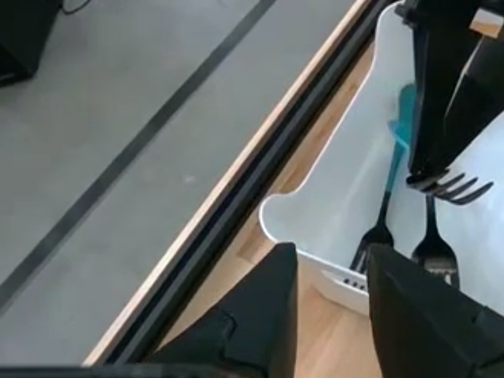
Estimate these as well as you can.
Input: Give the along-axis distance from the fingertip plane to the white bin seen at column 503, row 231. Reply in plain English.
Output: To be level with the white bin seen at column 503, row 231, the gripper must still advance 17.4 centimetres.
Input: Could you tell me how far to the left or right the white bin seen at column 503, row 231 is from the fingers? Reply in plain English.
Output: In the left-right direction, the white bin seen at column 503, row 231 is displaced from the claw by 11.9 centimetres right.
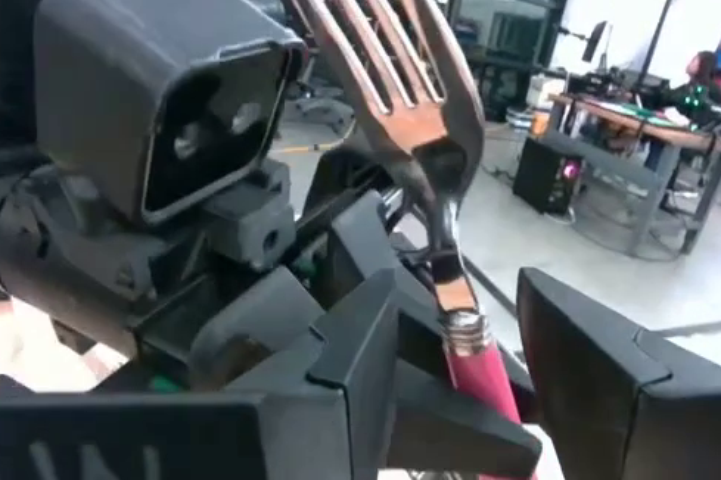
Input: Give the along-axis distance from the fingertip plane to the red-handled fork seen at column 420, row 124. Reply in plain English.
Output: To be level with the red-handled fork seen at column 420, row 124, the gripper must still advance 1.2 centimetres.
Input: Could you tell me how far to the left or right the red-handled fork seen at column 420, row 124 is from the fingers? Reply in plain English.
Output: In the left-right direction, the red-handled fork seen at column 420, row 124 is displaced from the claw by 1.1 centimetres left.
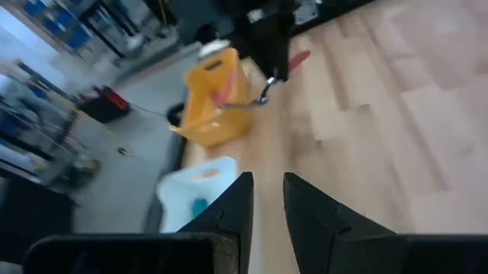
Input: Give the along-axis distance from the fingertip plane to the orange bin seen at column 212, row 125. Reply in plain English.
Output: To be level with the orange bin seen at column 212, row 125, the gripper must still advance 32.1 centimetres.
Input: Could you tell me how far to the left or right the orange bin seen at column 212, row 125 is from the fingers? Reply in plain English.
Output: In the left-right direction, the orange bin seen at column 212, row 125 is displaced from the claw by 7.1 centimetres left.
